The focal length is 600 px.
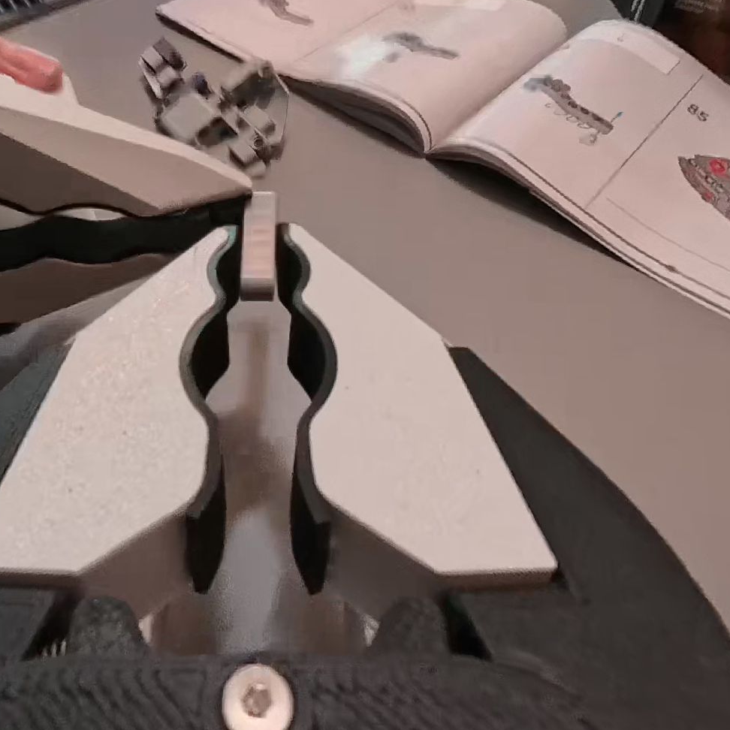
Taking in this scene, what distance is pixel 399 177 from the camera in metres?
0.26

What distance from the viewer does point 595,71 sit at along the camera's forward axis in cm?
28.2

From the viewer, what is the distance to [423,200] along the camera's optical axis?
0.26 meters

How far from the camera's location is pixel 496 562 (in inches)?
2.81

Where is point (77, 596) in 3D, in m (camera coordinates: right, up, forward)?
(-0.030, -0.024, 0.062)

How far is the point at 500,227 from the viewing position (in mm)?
252

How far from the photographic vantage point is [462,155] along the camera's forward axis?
0.26 meters

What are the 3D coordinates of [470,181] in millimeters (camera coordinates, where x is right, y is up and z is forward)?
(44, 81, 265)

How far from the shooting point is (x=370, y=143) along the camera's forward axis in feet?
0.90

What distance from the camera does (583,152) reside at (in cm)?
26.1

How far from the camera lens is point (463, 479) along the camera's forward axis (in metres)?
0.08

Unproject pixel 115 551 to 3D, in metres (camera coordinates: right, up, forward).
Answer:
(-0.027, -0.020, 0.064)
